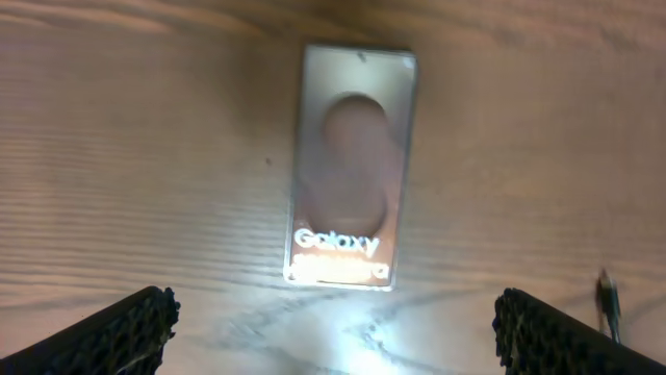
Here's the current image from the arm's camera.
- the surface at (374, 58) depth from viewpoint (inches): 8.7
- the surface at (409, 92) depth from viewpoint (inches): 8.8
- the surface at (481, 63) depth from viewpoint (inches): 9.3
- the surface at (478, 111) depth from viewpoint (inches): 9.5
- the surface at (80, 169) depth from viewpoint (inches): 8.9
